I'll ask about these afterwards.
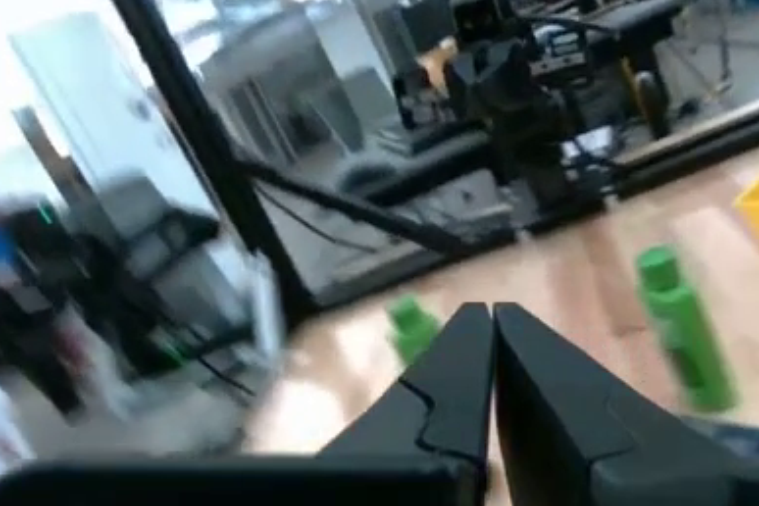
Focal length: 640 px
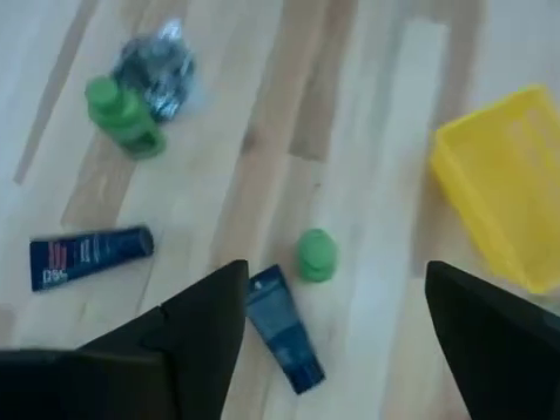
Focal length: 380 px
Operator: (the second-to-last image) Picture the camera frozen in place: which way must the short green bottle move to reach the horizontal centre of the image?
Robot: left
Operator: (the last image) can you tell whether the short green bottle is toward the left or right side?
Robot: left
